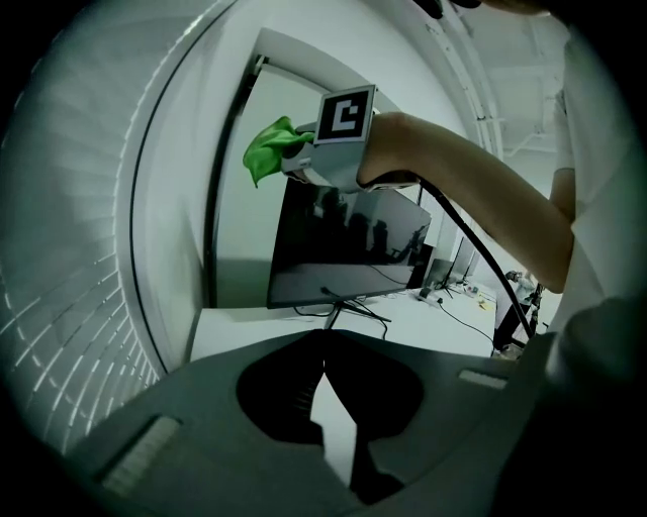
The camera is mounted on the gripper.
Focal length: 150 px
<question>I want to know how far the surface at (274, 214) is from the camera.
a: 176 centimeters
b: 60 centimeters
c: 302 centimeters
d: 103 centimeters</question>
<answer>b</answer>
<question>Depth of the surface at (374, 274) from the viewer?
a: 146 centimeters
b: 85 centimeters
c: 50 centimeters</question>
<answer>c</answer>
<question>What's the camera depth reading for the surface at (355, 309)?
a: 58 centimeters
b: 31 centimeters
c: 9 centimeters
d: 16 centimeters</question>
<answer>a</answer>
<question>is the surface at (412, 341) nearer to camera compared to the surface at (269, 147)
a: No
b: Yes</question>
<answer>a</answer>
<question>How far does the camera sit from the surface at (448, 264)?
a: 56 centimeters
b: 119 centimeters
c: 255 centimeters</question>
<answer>b</answer>
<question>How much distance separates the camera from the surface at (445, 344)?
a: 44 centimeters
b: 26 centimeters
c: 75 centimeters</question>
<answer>a</answer>
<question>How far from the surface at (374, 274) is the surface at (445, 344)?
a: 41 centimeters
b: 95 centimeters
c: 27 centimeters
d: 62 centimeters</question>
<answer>a</answer>
